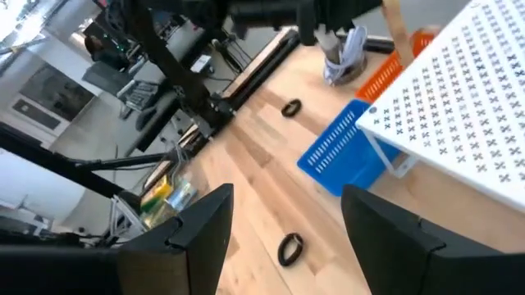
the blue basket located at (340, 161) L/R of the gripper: right
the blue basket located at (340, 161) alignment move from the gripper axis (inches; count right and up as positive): [5.0, -5.2]
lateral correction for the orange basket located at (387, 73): right
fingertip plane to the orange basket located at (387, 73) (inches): 15.4
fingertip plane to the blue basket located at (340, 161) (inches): 13.6
